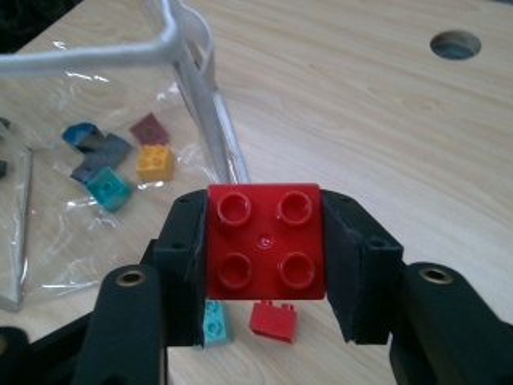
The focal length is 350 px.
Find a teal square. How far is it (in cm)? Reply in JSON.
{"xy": [111, 191], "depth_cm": 34.3}
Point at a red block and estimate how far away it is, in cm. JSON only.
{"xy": [263, 217], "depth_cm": 10.1}
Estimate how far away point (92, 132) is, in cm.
37.9
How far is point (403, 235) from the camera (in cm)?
28.8
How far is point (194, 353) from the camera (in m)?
0.274
